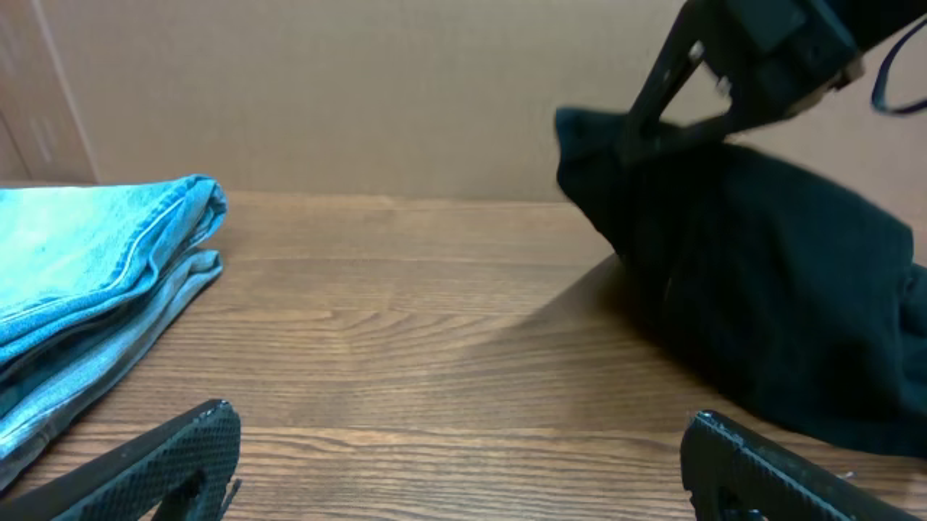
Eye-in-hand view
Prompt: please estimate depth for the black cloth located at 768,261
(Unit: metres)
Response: about 0.289 m

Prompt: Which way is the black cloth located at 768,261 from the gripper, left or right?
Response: right

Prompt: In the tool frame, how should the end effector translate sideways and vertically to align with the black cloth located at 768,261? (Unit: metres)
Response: right 0.187 m / down 0.054 m

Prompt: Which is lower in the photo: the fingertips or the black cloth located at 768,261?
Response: the fingertips

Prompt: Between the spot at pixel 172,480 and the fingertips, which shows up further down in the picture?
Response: the spot at pixel 172,480

